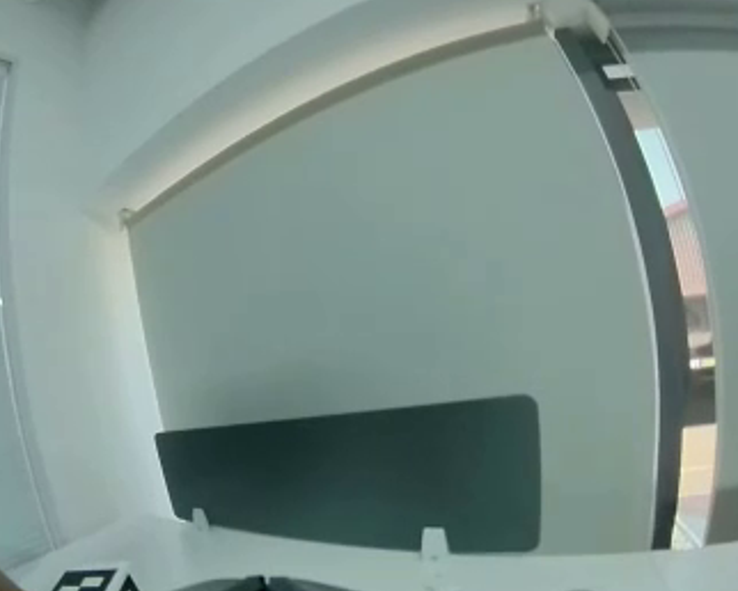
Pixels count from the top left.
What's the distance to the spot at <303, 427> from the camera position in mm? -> 563 mm
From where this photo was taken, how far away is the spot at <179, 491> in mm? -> 648 mm
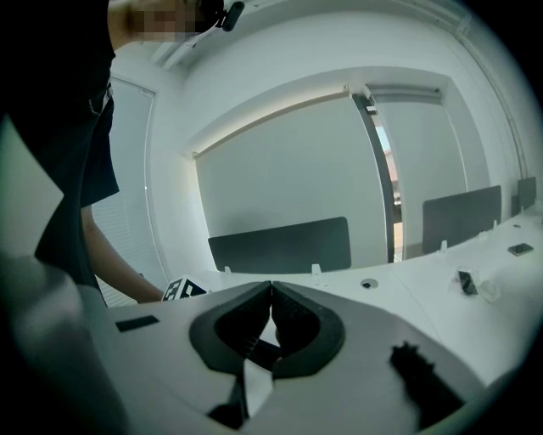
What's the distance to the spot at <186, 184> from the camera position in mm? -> 878 mm
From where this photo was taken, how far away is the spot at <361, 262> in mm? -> 632 mm
